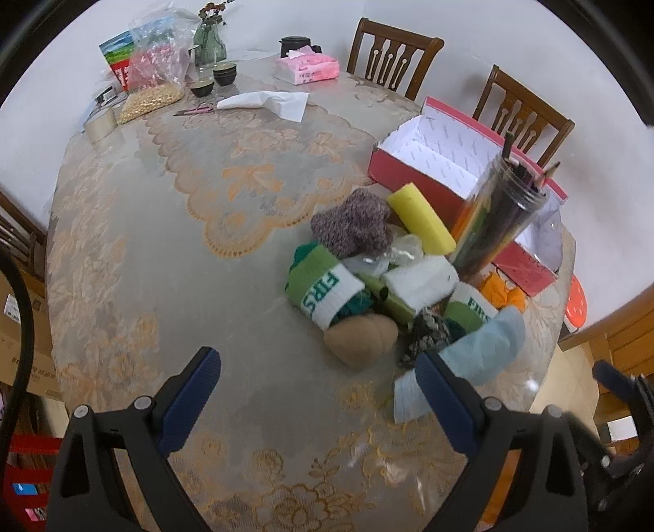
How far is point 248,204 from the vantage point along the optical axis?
267 millimetres

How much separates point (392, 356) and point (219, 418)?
153mm

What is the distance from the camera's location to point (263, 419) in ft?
0.56

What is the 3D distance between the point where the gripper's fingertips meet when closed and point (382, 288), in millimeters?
77

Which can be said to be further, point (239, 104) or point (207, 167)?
point (239, 104)

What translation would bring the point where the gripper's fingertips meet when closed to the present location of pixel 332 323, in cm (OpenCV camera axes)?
(1.3, -0.2, 5.2)

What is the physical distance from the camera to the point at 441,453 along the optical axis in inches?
6.27

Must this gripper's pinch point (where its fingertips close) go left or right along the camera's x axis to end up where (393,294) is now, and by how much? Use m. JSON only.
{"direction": "right", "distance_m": 0.060}

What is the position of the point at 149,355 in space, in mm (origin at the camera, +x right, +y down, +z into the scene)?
(-151, 69, 184)

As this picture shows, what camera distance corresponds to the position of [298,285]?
0.605 feet

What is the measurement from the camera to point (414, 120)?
0.31 metres

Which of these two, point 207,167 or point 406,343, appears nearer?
point 406,343

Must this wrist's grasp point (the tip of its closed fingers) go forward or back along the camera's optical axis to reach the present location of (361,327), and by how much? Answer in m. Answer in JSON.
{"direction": "forward", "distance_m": 0.042}

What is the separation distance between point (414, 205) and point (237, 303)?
170 mm

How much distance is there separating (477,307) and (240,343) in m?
0.21

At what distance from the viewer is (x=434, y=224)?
0.598 feet

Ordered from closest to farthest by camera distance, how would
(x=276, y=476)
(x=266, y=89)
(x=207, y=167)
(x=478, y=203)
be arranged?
(x=276, y=476)
(x=478, y=203)
(x=207, y=167)
(x=266, y=89)

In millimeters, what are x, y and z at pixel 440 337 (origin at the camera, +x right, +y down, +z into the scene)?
(90, 42, 162)

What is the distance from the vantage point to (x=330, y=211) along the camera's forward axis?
221 mm

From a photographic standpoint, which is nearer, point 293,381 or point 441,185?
point 293,381

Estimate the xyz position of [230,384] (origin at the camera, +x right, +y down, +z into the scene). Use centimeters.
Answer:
(-6.9, 8.4, 18.2)

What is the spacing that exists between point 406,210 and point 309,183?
14.3 centimetres

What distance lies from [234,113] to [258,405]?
0.47 m

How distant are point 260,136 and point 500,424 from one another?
41.5 cm

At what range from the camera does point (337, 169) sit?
305 mm

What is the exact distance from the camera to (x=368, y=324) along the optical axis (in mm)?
174

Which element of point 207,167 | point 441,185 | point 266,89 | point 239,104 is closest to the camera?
point 441,185
